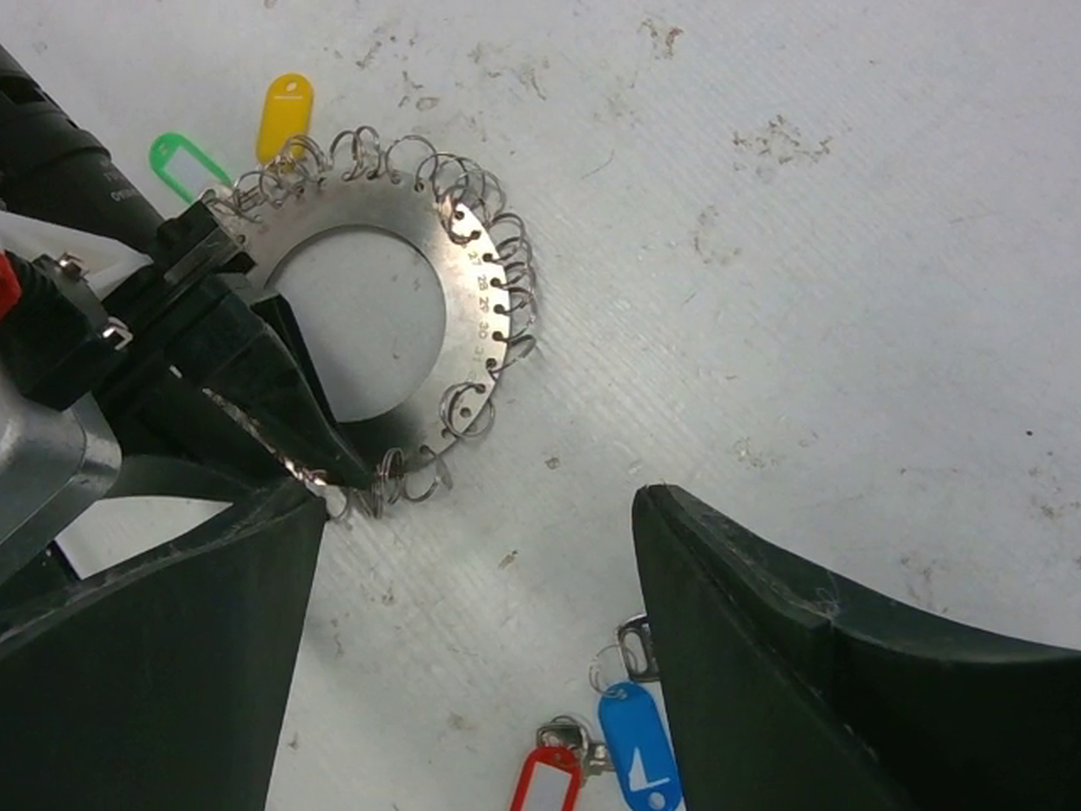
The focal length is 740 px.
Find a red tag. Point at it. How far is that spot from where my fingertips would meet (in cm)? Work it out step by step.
Where the fingertips would meet: pixel (472, 494), depth ≈ 14.9 cm
Red tag: pixel (549, 778), depth ≈ 27.7 cm
Ahead = object depth - fingertip depth = 27.7 - 14.9 = 12.8 cm
Right of the fingertips ≈ 2.7 cm
Down from the fingertips ≈ 12.4 cm
Straight-line distance = √(ahead² + right² + down²) = √(12.8² + 2.7² + 12.4²) = 18.0 cm
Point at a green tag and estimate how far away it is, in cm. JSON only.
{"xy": [181, 164], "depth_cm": 34.7}
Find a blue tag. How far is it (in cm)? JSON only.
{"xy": [629, 717], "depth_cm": 27.4}
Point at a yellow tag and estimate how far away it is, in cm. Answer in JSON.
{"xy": [291, 92], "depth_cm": 34.2}
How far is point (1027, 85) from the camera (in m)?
0.284
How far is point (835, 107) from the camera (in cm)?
29.6
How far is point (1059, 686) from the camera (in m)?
0.044
